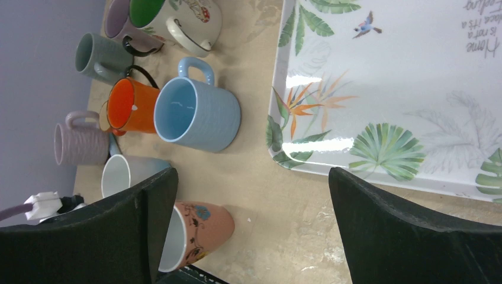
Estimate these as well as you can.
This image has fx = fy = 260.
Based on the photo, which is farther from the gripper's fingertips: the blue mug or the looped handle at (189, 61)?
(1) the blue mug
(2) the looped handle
(2) the looped handle
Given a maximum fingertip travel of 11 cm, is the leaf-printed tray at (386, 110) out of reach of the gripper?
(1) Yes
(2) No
(1) Yes
